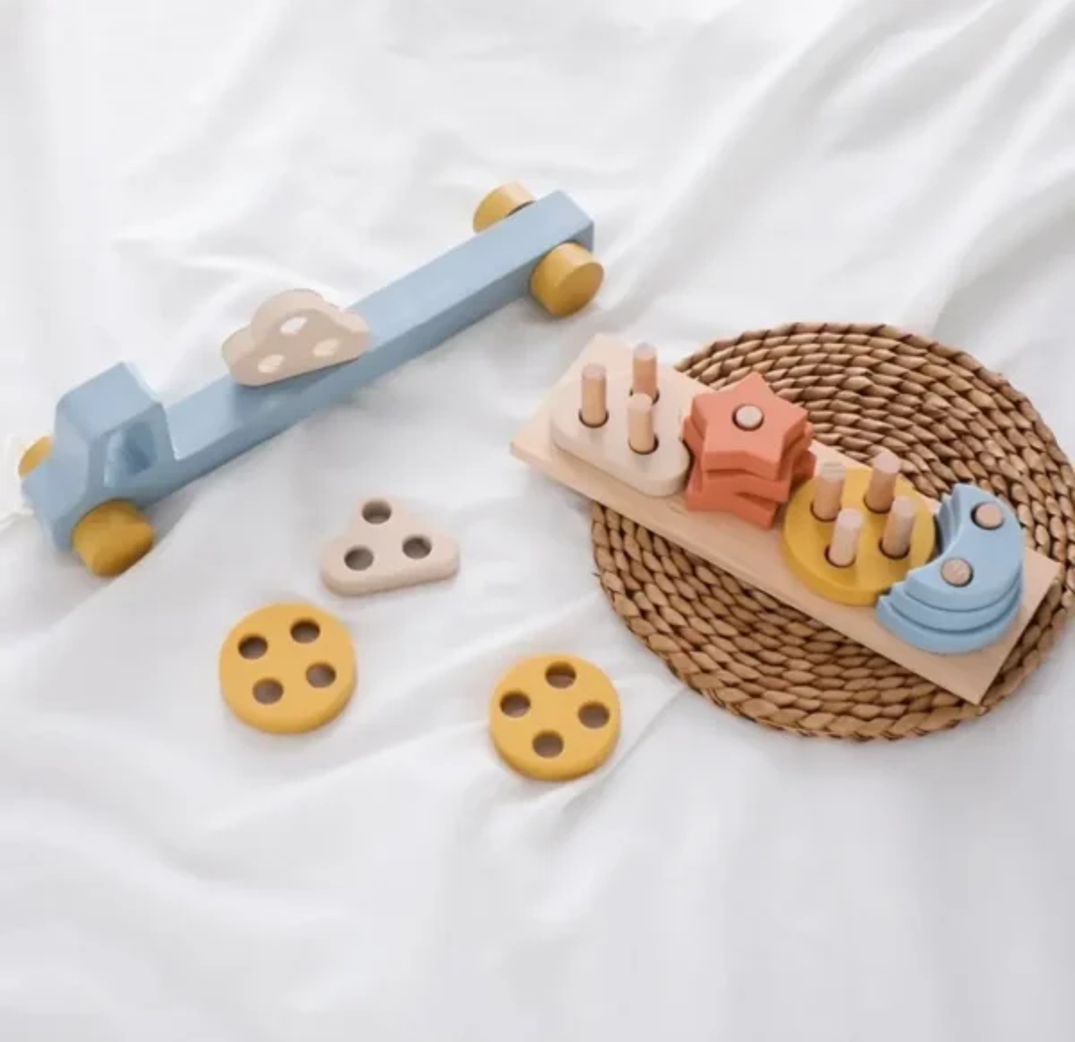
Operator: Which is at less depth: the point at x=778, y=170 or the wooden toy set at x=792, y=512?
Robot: the wooden toy set at x=792, y=512
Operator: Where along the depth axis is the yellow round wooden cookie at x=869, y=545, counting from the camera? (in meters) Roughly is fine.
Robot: 1.10 m
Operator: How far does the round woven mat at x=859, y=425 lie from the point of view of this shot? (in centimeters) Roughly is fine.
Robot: 118 cm
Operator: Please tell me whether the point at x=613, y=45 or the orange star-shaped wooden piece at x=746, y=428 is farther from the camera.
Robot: the point at x=613, y=45
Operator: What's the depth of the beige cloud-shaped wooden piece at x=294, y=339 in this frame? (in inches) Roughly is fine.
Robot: 46 in
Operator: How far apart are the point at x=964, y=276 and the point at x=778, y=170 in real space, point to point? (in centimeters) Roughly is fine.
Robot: 13 cm
